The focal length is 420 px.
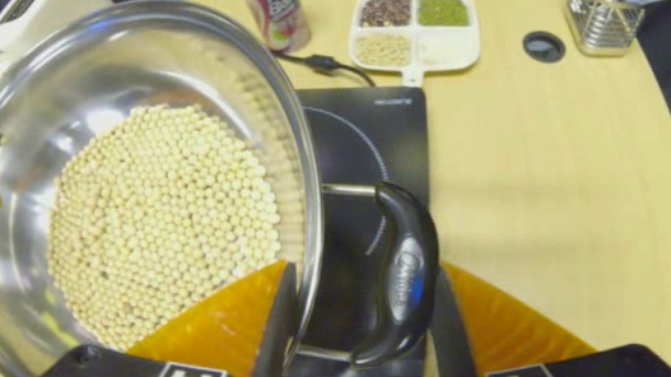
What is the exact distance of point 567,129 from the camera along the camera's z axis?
1.099 feet

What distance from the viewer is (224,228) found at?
208mm

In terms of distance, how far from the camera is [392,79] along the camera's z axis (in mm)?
400

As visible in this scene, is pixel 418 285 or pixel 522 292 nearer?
pixel 418 285

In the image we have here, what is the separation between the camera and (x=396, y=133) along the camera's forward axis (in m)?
0.337

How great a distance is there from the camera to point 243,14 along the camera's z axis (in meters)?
0.515

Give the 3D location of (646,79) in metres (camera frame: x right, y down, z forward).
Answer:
(0.340, -0.115, 0.338)

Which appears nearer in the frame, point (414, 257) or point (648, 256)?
point (414, 257)

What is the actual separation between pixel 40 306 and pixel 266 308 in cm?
19.5

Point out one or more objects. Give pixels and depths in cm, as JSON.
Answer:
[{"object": "cooktop", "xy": [385, 133], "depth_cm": 33.8}]

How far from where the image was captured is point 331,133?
1.138ft

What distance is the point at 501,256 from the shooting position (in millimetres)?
299

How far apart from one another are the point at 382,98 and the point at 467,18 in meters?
0.179

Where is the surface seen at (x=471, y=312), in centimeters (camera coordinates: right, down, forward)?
(3.9, 4.4, 11.4)

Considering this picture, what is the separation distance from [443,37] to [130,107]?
0.329 m

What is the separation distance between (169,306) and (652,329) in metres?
0.343

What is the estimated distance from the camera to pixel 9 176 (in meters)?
0.226

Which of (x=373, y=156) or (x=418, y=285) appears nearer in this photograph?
(x=418, y=285)
